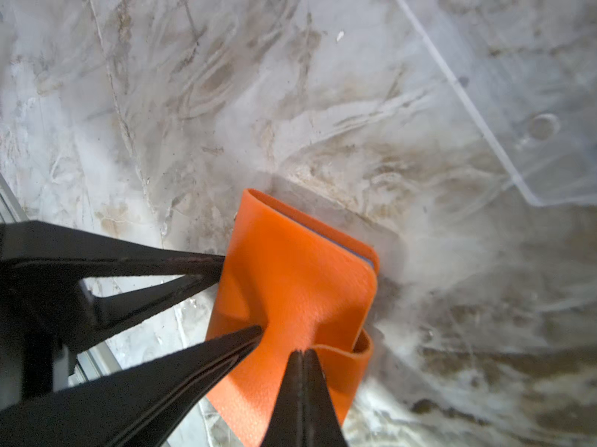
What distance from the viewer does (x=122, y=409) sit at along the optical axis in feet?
0.226

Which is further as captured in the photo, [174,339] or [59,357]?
[174,339]

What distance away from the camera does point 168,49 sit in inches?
6.37

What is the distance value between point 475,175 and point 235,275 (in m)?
0.106

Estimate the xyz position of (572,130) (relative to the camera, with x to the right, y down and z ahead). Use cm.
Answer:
(7.8, -2.5, 6.8)

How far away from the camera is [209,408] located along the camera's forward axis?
161mm

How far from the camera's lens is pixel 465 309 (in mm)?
85

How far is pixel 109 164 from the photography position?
8.35 inches

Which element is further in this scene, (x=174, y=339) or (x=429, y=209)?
(x=174, y=339)

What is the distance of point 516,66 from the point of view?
74 mm

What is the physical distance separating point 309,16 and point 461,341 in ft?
0.445

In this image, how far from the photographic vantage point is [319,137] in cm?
11.0

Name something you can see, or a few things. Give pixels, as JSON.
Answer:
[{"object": "clear acrylic rack", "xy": [571, 116]}]

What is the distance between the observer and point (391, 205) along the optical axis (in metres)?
0.095

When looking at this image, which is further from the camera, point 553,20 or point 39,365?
point 39,365

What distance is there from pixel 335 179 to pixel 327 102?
0.031 m

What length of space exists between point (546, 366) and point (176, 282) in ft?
0.498

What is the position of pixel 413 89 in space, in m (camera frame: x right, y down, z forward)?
(0.042, -0.045, 0.089)
